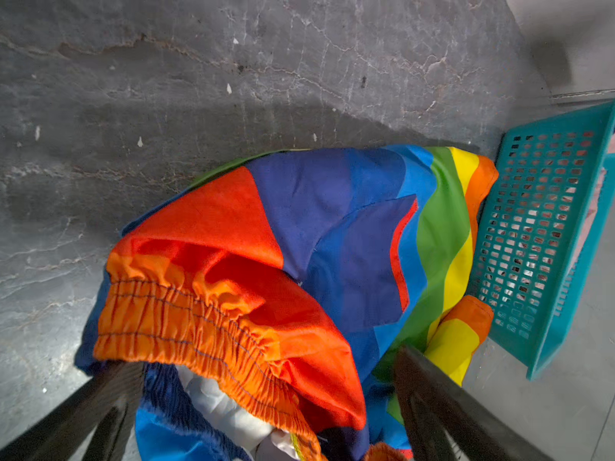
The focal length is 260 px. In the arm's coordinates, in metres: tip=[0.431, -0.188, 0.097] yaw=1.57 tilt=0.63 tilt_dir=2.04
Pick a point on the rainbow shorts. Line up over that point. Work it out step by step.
Rainbow shorts: at (340, 239)
Going straight down, the gripper lands at: (233, 330)
Gap right in the picture ≈ 0.121 m
Gap up in the picture ≈ 0.012 m
Picture right, in the arm's axes = (cos(yaw), sin(yaw)) = (cos(1.57), sin(1.57)) = (0.001, 1.000)
Picture up, in the arm's axes = (-sin(yaw), cos(yaw)) = (-1.000, 0.001)
Move = gap right × picture right + gap up × picture up = 0.121 × (0.001, 1.000) + 0.012 × (-1.000, 0.001) = (-0.012, 0.121) m
New position = tip + move = (0.431, -0.188) + (-0.012, 0.121) = (0.419, -0.067) m
Distance to move = √((-0.012)² + 0.121²) = 0.122 m
Lined up already (within 0.02 m)? 0.122 ≥ 0.02, so no
